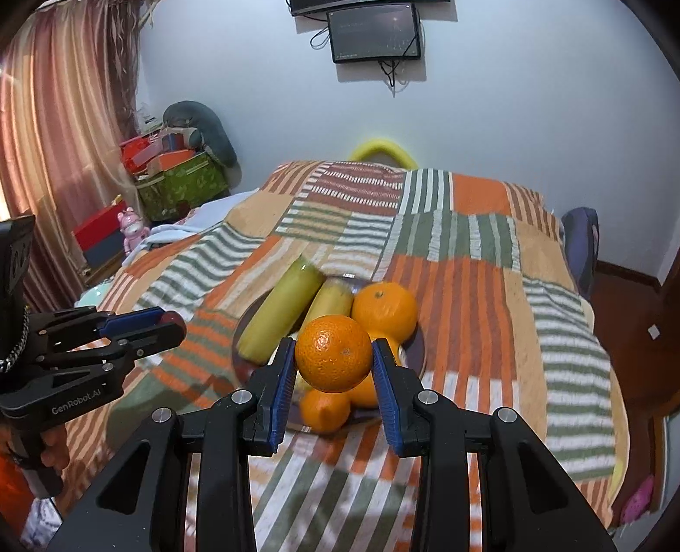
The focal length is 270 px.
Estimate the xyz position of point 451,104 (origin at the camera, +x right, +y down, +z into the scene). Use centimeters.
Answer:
(50.4, -77.1, 95.3)

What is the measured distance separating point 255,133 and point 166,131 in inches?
24.15

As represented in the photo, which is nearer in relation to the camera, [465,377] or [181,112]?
[465,377]

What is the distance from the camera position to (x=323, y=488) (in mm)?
160

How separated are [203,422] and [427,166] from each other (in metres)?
1.35

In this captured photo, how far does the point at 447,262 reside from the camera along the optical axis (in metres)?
0.35

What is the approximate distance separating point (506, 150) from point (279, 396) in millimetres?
1363

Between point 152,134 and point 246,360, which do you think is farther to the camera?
point 152,134

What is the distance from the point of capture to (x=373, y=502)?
150 millimetres

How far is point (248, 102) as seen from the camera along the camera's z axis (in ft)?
4.02

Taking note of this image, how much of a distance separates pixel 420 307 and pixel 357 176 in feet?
1.21

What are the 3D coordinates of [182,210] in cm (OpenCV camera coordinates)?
(-71.5, -30.2, 105.2)

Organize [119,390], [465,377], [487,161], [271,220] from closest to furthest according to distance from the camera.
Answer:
[119,390]
[465,377]
[271,220]
[487,161]

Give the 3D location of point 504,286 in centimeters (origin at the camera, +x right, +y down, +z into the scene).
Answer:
(22.1, 1.3, 31.3)

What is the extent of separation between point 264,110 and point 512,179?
134.6cm

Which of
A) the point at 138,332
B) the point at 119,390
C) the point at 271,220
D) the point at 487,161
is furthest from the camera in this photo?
the point at 487,161

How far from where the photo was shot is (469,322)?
10.79 inches

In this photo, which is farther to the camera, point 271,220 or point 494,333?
point 271,220

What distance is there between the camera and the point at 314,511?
144 mm

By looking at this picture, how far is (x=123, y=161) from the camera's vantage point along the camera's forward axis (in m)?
1.17

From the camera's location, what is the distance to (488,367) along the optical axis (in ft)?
0.74

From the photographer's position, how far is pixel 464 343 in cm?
25.2

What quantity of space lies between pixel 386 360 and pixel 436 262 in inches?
11.36
